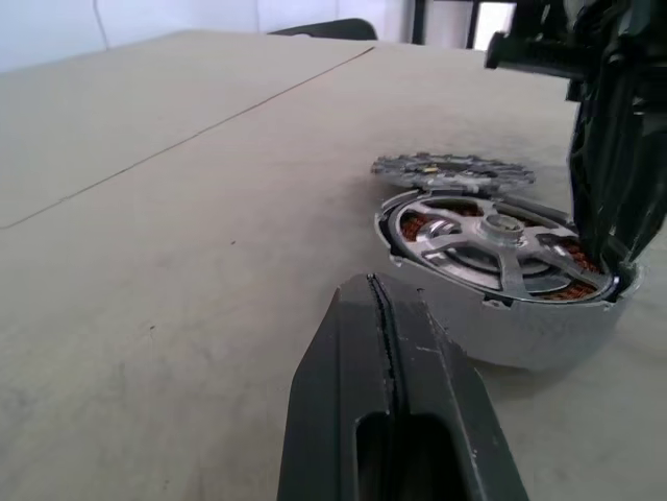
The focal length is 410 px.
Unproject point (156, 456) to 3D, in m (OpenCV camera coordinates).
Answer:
(-0.057, 0.065, 0.131)

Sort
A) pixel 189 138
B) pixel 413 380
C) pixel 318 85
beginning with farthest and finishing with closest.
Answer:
pixel 318 85 > pixel 189 138 > pixel 413 380

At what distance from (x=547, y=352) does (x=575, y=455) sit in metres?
0.031

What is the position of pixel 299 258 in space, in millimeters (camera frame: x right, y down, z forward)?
(-17, 2, 209)

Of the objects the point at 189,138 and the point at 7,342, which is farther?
the point at 189,138

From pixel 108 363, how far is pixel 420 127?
29.4cm

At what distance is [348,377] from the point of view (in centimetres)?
6.1

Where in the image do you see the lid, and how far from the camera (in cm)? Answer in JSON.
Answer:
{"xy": [453, 170], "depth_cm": 23.7}

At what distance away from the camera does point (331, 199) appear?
25.3cm

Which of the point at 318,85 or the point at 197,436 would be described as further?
the point at 318,85

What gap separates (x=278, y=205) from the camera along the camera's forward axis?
0.820 feet

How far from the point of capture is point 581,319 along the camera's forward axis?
12.5 cm

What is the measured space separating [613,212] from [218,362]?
0.154 m

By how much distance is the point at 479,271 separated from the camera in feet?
0.476

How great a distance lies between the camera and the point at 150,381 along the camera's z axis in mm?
155

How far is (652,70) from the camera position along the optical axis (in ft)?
0.421

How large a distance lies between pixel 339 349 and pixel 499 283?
0.299 feet

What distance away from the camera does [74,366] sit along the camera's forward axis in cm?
16.3
